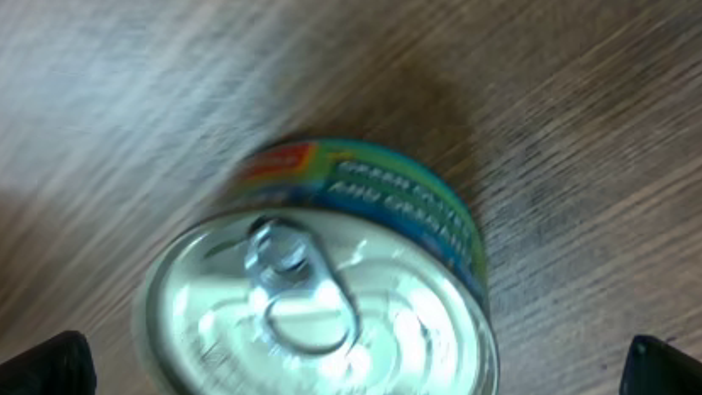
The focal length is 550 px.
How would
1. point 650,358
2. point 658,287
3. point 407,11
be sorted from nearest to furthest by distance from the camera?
point 650,358, point 407,11, point 658,287

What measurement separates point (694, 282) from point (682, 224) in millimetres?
17

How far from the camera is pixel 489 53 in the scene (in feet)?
0.361

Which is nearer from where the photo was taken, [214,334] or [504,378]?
[214,334]

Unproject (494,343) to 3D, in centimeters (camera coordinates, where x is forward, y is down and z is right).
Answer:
(10.9, 2.8, 2.8)

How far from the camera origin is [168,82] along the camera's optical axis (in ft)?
0.414

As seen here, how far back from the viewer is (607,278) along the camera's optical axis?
132 mm

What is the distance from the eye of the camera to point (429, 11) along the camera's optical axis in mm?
108

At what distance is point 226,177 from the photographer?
13.6cm

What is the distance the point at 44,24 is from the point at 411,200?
0.093m

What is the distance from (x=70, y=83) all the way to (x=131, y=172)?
2.6 centimetres

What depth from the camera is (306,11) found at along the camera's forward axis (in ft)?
0.368

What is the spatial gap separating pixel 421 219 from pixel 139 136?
7.4 cm

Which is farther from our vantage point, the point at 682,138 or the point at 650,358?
the point at 682,138

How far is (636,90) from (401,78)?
4.8 centimetres

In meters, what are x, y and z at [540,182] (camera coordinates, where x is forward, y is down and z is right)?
(0.122, -0.003, 0.042)

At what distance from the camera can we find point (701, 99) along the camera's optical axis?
0.107 metres

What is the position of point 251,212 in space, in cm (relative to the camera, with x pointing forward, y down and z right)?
(10.1, 0.3, -1.8)

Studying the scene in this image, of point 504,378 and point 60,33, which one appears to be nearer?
point 60,33

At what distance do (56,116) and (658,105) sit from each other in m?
0.138

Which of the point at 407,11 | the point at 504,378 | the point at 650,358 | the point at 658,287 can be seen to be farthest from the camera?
the point at 504,378

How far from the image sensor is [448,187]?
12.3cm

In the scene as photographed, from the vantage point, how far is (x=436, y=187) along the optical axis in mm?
118
